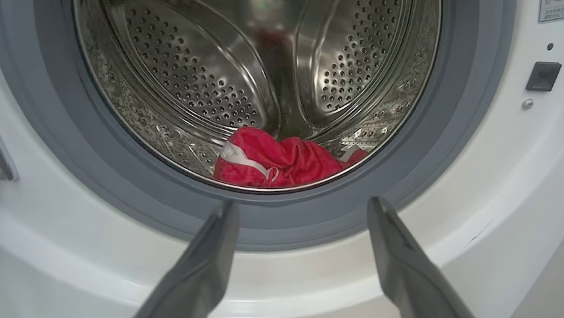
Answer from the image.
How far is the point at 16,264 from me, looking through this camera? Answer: Maybe 10.6 inches.
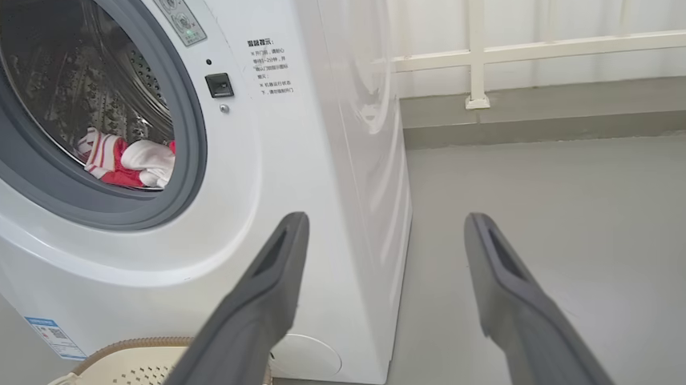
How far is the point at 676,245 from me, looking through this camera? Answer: Maybe 25.7 inches.
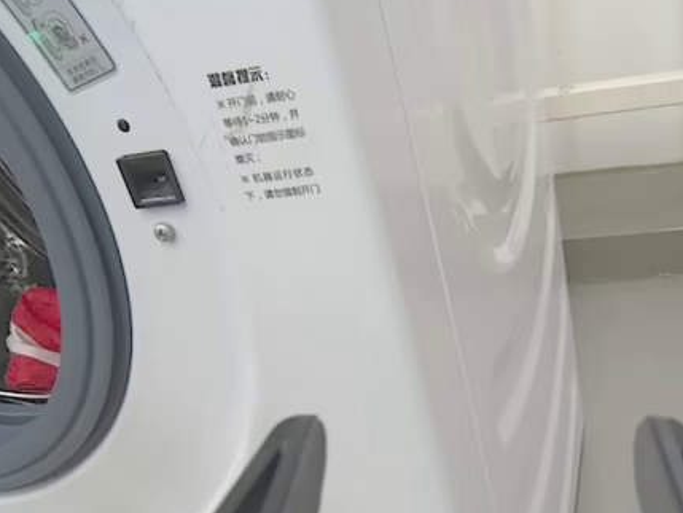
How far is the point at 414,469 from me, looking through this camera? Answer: Maybe 13.1 inches.
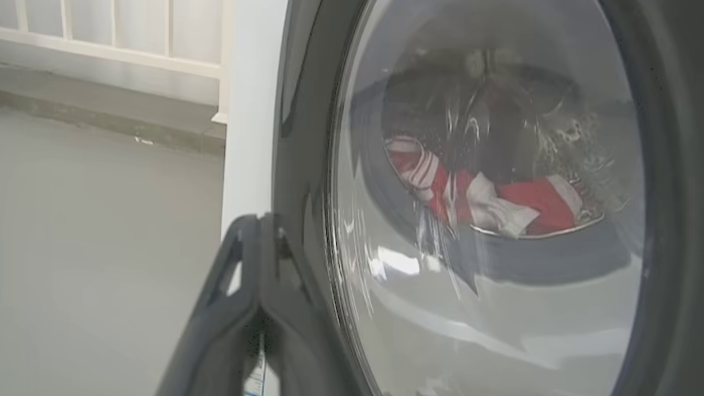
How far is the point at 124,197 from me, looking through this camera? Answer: Maybe 42.0 inches.
